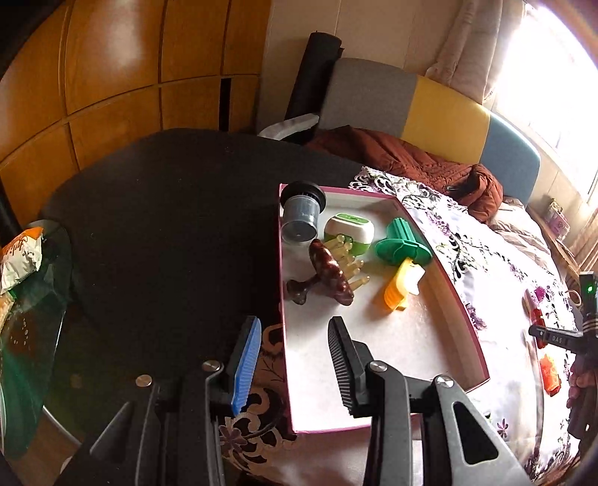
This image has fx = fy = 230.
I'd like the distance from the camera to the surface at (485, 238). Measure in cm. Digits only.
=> 37.7
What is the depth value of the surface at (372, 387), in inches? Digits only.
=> 2.7
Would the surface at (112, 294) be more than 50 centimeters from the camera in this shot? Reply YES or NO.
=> NO
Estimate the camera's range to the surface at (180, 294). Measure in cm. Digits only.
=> 20.7
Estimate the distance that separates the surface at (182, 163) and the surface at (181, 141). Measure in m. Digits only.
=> 0.168
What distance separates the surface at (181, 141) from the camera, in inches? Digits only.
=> 19.6
